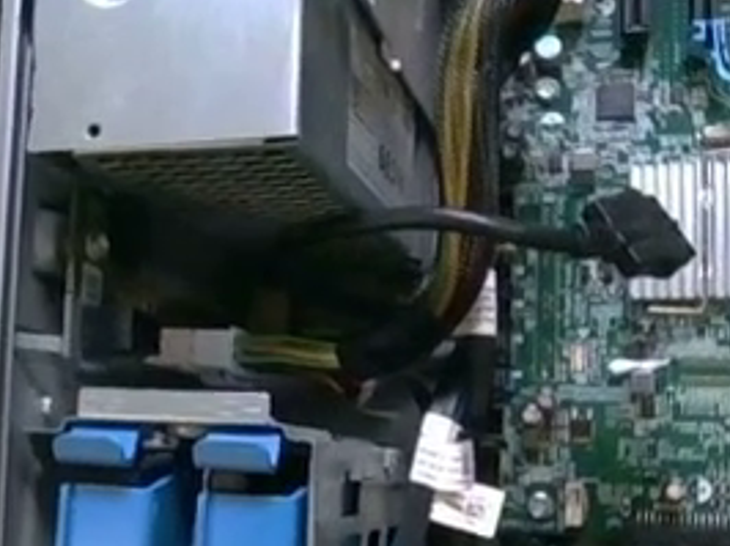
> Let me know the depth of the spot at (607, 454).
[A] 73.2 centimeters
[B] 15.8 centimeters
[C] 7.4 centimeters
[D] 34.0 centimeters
[D]
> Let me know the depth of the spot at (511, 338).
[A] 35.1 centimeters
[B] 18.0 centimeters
[A]
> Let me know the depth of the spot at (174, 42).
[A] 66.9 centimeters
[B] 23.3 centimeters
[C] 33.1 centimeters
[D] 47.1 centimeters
[B]
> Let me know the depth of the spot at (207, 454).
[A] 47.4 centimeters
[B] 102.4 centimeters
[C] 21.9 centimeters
[C]
